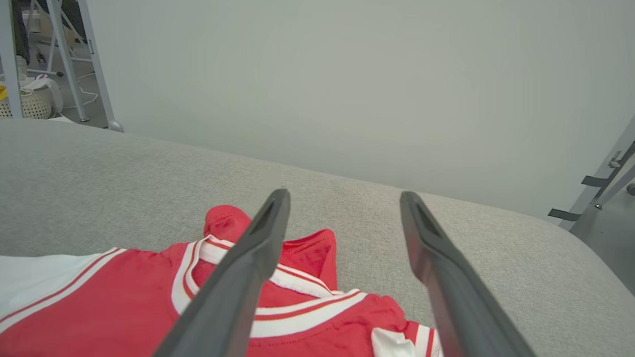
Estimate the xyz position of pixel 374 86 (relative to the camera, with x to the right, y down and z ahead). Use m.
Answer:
(0.107, -0.173, 0.515)

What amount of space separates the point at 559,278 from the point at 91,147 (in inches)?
24.85

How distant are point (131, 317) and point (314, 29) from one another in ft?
1.61

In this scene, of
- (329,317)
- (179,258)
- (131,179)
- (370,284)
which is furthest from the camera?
(131,179)

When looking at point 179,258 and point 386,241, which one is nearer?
point 179,258

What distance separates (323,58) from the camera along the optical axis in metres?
0.52

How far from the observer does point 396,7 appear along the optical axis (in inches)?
17.44

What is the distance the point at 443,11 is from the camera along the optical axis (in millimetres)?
426

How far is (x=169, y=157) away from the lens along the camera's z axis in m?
0.41

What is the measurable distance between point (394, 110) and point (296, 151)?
0.23 m

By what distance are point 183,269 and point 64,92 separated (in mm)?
1833

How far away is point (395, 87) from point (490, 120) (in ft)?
0.60

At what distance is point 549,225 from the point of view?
406 millimetres

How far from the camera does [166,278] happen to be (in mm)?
215

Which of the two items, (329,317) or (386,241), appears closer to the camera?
(329,317)

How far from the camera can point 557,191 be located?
519mm

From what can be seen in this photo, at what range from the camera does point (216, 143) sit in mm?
687

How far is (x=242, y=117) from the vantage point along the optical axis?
63.2 cm

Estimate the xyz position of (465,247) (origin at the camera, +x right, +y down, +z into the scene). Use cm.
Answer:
(17.3, 8.1, 31.5)

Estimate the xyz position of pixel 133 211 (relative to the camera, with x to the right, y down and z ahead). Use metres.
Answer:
(-0.191, 0.034, 0.298)

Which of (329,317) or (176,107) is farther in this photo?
(176,107)

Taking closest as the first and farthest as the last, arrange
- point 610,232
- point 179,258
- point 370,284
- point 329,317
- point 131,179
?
1. point 329,317
2. point 179,258
3. point 370,284
4. point 131,179
5. point 610,232

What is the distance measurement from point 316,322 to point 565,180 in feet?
1.91
